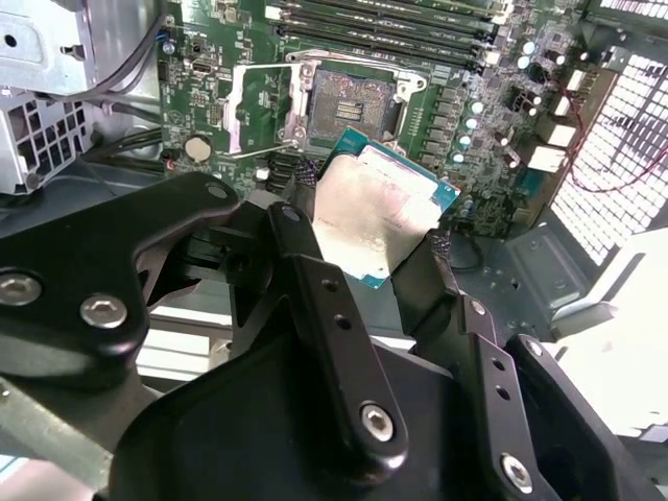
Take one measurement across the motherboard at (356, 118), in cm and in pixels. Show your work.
Physical size: about 30.1 cm
Endpoints: (164, 118), (568, 118)
Size in pixels = 568 - 164 = 404 px
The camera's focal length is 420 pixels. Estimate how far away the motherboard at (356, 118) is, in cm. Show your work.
Distance = focal length * physical size / size in pixels = 420 * 30.1 / 404 = 31.3 cm
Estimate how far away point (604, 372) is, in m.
0.261
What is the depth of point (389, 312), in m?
0.275
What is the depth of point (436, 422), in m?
0.076
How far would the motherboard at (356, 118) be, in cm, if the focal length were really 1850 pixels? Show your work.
Distance = focal length * physical size / size in pixels = 1850 * 30.1 / 404 = 137.8 cm
